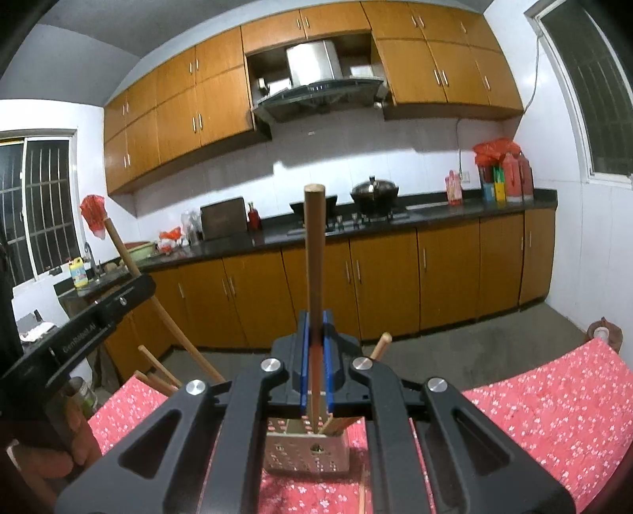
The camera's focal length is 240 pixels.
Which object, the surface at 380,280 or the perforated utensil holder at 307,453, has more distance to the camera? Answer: The surface at 380,280
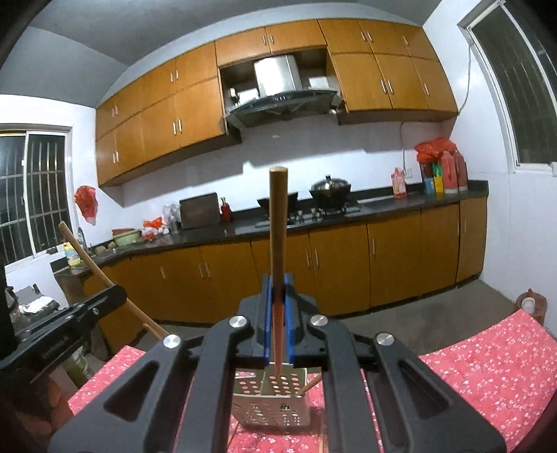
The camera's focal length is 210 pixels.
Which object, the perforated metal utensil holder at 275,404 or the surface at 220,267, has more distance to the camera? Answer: The surface at 220,267
